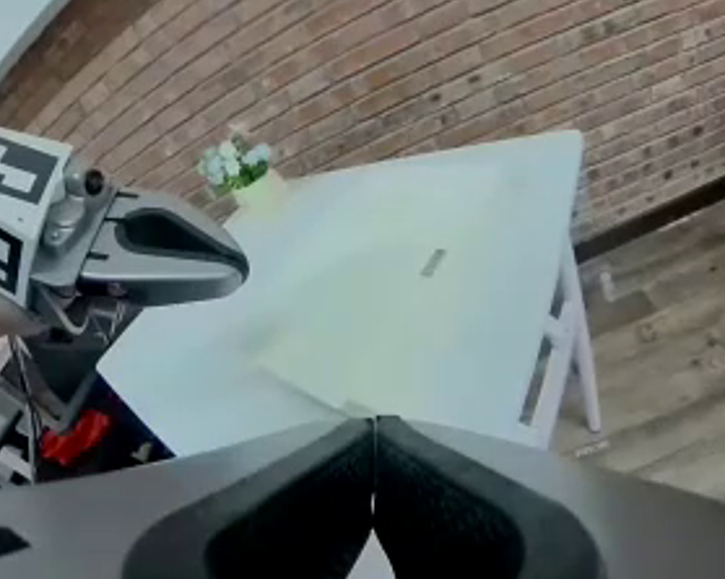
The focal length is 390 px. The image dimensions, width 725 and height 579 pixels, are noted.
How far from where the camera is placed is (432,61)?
0.856 m

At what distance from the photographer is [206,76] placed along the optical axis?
2.918 ft

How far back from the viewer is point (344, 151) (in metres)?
1.028

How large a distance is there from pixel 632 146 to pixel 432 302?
1.050 m

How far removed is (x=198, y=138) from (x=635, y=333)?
1.364 meters

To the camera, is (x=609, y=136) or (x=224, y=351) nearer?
(x=224, y=351)

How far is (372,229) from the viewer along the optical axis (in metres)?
0.557

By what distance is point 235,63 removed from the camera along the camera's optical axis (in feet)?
2.846

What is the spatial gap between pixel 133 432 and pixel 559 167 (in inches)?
53.44

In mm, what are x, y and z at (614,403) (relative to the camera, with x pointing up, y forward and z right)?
(-315, 919, 649)

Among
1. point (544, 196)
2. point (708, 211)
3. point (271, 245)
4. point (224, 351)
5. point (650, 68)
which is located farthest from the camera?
point (708, 211)

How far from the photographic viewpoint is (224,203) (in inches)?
45.10

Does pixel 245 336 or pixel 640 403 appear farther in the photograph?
pixel 640 403

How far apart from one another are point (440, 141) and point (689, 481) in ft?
3.435

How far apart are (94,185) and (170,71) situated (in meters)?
0.878

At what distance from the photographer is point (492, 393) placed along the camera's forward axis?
1.050 feet

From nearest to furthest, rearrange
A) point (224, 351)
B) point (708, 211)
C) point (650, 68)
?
point (224, 351)
point (650, 68)
point (708, 211)

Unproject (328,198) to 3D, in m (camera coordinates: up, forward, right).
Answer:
(0.175, 0.746, -0.066)

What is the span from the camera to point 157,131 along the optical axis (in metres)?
0.990

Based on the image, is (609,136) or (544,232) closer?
(544,232)

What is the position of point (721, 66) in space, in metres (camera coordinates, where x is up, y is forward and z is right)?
(0.615, 0.782, 1.056)

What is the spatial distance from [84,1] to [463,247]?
1136 millimetres

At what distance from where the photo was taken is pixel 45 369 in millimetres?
1296
